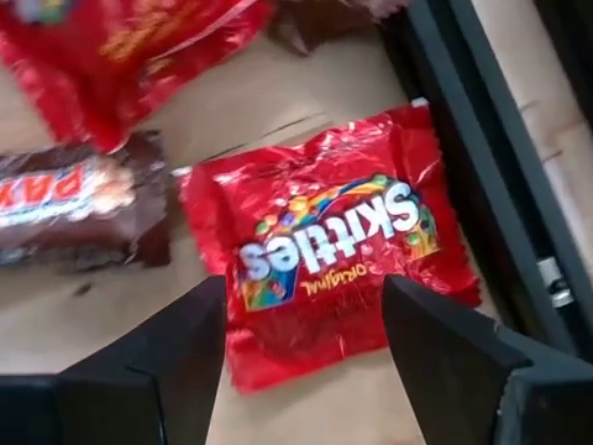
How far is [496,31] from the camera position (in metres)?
0.136

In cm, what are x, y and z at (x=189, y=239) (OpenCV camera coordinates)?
(-3.5, 0.5, 12.8)

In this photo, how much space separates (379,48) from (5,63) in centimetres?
12.2

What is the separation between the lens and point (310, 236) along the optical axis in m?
0.125

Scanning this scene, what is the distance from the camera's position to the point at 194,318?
76mm

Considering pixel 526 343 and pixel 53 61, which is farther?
pixel 53 61

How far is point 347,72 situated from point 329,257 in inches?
2.48

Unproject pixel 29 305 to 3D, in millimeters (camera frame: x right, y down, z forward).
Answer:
(-86, 27, 123)

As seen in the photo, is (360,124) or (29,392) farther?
(360,124)

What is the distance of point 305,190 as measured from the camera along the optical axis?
0.126 m

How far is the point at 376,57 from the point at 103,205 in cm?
10.0

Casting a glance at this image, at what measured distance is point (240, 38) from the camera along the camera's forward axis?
11.7cm

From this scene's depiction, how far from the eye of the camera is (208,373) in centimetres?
8.3

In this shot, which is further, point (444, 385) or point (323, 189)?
point (323, 189)

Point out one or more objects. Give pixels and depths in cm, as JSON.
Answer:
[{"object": "brown PayDay bar", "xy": [8, 210], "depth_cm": 10.7}, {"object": "black frame rail", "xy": [488, 186], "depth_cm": 11.9}]

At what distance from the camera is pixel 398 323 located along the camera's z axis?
9.7cm

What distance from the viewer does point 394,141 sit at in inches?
5.05

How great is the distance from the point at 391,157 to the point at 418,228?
0.024m
